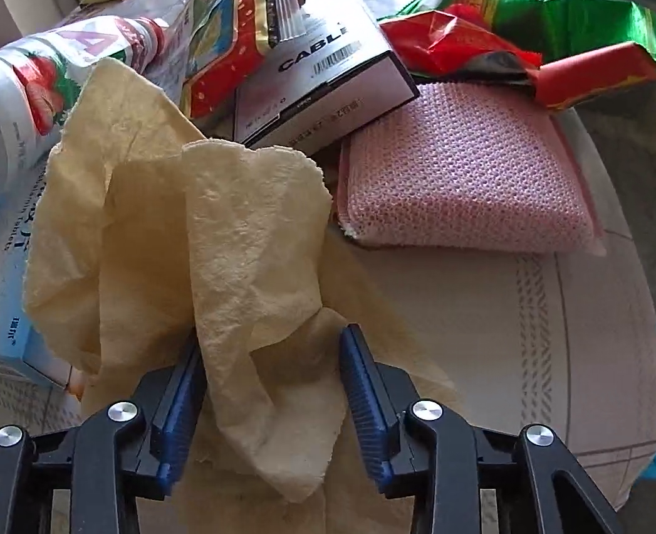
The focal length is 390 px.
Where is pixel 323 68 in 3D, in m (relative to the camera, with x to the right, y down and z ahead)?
(0.000, -0.081, 0.145)

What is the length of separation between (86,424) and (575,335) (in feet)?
0.524

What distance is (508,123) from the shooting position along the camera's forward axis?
0.458 ft

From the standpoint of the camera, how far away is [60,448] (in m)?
0.062

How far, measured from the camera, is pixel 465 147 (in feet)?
0.439

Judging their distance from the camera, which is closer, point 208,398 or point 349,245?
point 208,398

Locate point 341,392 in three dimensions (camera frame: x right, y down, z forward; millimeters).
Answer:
(5, 37, 111)

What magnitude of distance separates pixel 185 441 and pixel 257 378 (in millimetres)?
26

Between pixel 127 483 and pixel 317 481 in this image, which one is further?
pixel 317 481

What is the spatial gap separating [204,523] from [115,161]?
0.393 feet

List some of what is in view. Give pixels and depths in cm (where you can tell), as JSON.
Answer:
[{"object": "crumpled beige paper towel", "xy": [190, 234], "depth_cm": 9.1}, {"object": "green-red foil bag", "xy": [549, 21], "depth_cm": 17.9}, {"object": "cable box", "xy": [323, 71]}]

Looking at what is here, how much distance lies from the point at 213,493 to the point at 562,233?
15.1 centimetres

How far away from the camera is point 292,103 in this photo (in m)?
0.145

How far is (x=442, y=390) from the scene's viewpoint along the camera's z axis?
0.383 ft

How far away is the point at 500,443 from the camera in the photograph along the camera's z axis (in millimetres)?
77

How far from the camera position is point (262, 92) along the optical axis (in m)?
0.162

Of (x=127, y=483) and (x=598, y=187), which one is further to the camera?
(x=598, y=187)

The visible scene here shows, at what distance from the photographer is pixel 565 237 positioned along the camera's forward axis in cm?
12.5
